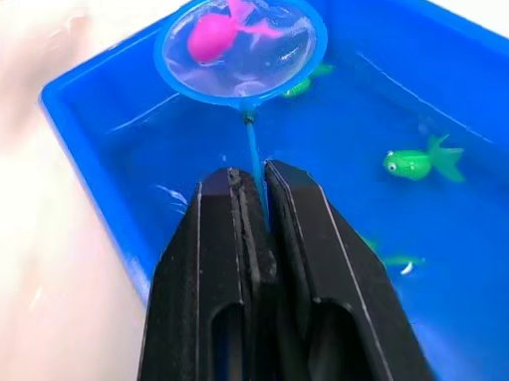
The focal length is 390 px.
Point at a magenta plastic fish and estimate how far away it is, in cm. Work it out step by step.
Location: (211, 36)
Edges: (199, 62), (254, 7)
Size in the image = √((254 - 199)² + (62 - 7)²) = 78 px
Actual size ≈ 3.6 cm
Depth = focal length × actual size / size in the image = 390 × 3.6 / 78 = 18.0 cm
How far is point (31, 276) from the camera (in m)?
0.243
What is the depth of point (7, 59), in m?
0.390
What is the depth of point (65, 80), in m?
0.227
